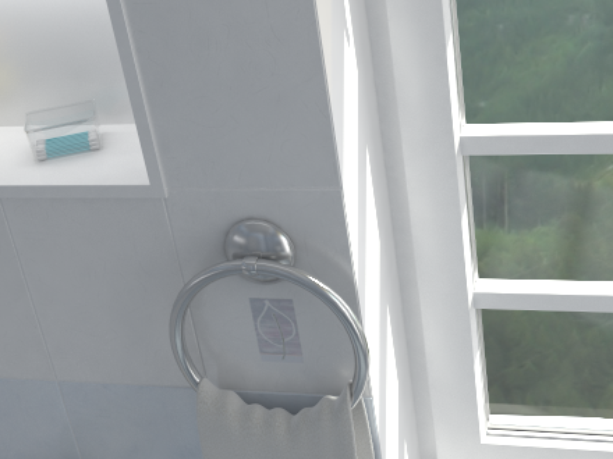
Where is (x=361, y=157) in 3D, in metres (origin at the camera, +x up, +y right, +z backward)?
(0.10, 0.07, -1.67)

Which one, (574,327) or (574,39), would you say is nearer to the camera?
(574,39)

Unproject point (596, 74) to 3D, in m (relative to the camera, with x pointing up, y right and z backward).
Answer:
(0.20, 0.38, -1.64)

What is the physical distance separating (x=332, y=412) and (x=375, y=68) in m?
0.48

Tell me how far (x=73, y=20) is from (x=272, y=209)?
43cm

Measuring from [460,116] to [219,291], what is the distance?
16.2 inches

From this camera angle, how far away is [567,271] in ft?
5.88

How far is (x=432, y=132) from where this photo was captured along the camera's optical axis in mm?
1726

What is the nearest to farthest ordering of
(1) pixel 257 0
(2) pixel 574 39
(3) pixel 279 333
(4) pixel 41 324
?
(1) pixel 257 0 < (2) pixel 574 39 < (3) pixel 279 333 < (4) pixel 41 324

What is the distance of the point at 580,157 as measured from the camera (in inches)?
67.0

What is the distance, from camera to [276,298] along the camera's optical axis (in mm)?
1705

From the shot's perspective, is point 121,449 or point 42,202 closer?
point 42,202

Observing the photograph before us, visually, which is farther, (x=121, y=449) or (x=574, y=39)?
(x=121, y=449)

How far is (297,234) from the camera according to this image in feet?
5.39

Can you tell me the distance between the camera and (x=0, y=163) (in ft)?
5.92

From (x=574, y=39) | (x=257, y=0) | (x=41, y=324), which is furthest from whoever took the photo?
(x=41, y=324)

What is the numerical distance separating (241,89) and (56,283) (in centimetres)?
45

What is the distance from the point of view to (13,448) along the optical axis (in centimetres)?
201

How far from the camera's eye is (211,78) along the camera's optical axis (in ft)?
5.14

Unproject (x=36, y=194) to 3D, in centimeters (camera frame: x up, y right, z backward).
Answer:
(5, -37, -173)

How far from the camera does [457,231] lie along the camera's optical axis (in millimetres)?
1792

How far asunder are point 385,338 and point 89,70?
0.58 m

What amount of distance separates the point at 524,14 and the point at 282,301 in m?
0.50
